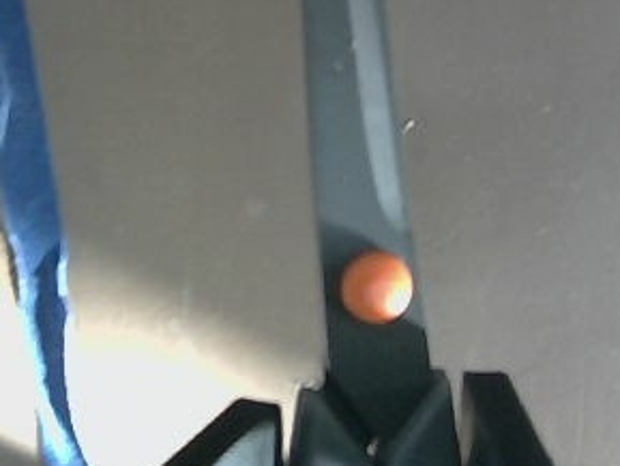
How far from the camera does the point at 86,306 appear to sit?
0.645ft

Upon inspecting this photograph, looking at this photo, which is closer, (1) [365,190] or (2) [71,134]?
(1) [365,190]

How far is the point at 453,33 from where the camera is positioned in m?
0.185

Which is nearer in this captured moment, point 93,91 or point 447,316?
point 93,91

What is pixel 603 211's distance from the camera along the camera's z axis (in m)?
0.202

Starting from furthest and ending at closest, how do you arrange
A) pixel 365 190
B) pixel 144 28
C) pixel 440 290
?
pixel 440 290 → pixel 144 28 → pixel 365 190

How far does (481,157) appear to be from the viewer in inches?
7.65

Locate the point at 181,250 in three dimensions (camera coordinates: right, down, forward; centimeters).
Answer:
(-2.5, 0.3, 19.5)

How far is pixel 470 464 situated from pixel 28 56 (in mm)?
103

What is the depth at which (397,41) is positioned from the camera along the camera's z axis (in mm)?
185

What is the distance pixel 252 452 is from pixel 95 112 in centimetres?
7.7

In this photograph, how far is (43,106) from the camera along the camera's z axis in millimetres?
182

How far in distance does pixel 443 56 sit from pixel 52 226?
0.264 ft

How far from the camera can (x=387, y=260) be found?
14.0cm

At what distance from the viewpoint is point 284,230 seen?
196 mm

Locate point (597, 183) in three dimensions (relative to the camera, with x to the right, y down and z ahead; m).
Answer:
(0.057, -0.010, 0.199)

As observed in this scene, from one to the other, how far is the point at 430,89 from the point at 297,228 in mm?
37

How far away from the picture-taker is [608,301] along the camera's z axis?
208 millimetres

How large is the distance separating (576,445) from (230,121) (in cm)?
10.3

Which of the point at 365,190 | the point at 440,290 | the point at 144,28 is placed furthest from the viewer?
the point at 440,290

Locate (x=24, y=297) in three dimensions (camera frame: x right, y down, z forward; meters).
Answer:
(-0.055, 0.012, 0.195)
